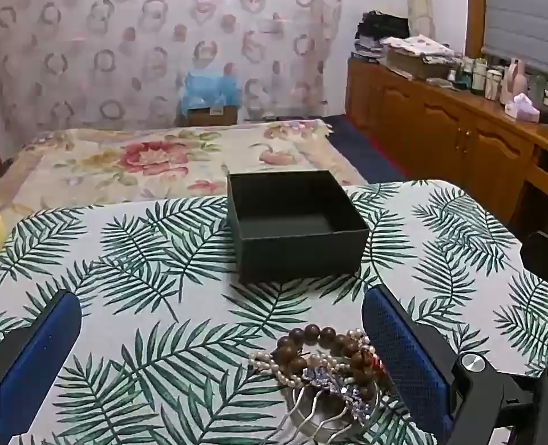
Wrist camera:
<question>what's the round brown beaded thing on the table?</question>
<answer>a beaded bracelet</answer>
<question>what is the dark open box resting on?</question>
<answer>it's on the white cloth with the green leaf print.</answer>
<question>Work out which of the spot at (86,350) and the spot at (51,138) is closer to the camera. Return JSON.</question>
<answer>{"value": "spot at (86,350)"}</answer>
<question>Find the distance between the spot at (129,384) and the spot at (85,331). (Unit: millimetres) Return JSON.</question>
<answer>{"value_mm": 71}</answer>
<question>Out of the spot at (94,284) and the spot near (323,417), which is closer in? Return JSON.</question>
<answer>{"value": "spot near (323,417)"}</answer>
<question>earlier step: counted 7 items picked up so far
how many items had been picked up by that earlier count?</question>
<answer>7 items</answer>
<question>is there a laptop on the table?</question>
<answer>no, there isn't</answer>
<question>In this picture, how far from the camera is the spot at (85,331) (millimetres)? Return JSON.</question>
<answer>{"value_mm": 270}</answer>
